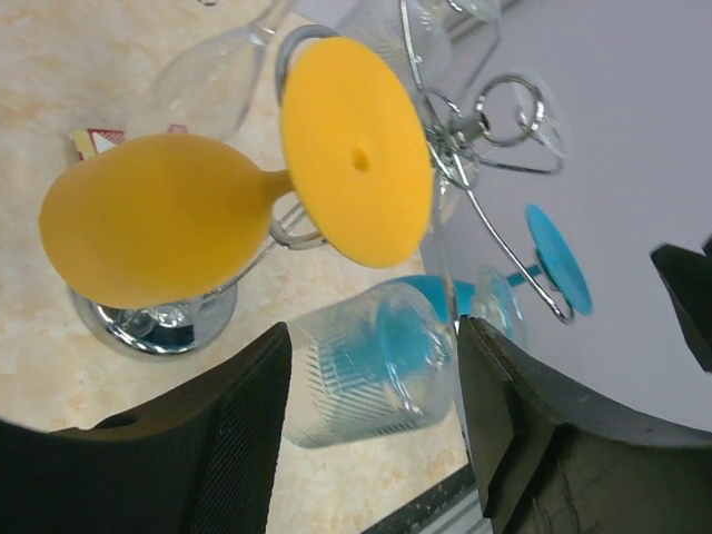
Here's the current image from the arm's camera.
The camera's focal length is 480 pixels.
Check whether the distance from the camera to the surface at (66, 438) exceeds 10 centimetres. no
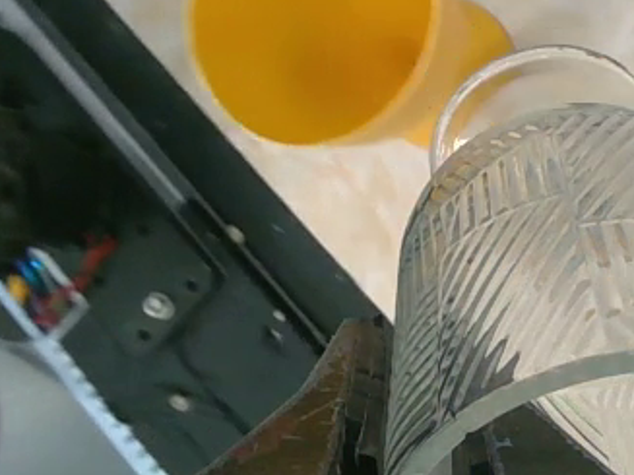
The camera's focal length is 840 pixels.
Check whether the distance from the camera to the surface at (561, 177) exceeds 6 centimetres. yes
